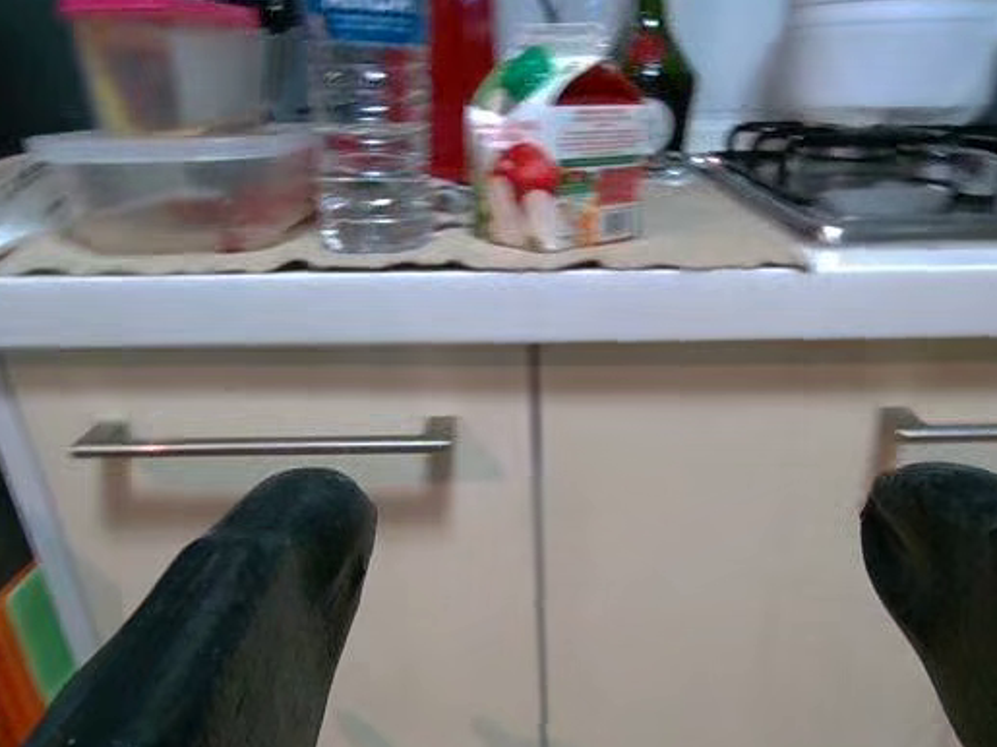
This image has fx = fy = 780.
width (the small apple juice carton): 10.1 centimetres.
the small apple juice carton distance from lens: 38.5 centimetres.
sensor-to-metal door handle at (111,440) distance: 42.1 centimetres.
